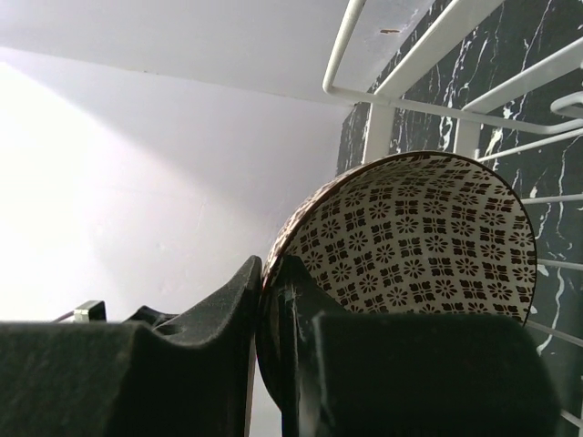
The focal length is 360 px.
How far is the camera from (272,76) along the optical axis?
31.03 inches

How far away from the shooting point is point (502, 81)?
0.877ft

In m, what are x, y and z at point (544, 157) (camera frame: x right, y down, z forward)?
(0.152, -0.039, 0.214)

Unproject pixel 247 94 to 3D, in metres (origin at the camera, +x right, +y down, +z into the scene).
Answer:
(-0.112, -0.320, 0.896)

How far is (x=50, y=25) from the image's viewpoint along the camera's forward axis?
712 mm

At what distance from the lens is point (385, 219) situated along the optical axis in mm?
172

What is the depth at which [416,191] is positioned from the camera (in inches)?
6.41

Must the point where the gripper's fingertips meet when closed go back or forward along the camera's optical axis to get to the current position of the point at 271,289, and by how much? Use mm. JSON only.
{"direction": "back", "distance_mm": 29}

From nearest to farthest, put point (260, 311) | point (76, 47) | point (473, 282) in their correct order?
point (260, 311), point (473, 282), point (76, 47)

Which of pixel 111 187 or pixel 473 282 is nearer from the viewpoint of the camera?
pixel 473 282

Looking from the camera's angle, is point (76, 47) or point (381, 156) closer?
point (381, 156)

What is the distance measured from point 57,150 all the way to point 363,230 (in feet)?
3.104

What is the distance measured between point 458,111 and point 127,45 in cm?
76.4

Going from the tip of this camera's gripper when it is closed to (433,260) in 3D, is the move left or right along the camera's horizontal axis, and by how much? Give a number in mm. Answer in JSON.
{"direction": "right", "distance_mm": 79}

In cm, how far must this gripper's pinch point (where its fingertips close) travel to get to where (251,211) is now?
77.2

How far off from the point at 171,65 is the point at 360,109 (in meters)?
0.442

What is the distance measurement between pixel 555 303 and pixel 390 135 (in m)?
0.127

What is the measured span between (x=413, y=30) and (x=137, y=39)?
539mm

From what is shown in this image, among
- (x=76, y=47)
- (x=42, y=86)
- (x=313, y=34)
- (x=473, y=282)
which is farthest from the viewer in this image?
(x=42, y=86)

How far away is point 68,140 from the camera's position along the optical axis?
0.872 meters

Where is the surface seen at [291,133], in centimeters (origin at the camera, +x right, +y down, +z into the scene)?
(0.0, -22.4, 90.9)

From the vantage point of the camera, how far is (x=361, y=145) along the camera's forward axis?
684 millimetres

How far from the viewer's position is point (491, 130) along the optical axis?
0.892ft

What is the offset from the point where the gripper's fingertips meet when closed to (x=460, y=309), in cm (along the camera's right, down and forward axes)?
(9.2, 2.7, 2.8)

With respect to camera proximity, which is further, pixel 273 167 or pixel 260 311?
pixel 273 167

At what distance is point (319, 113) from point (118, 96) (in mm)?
498

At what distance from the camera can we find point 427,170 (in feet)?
0.483
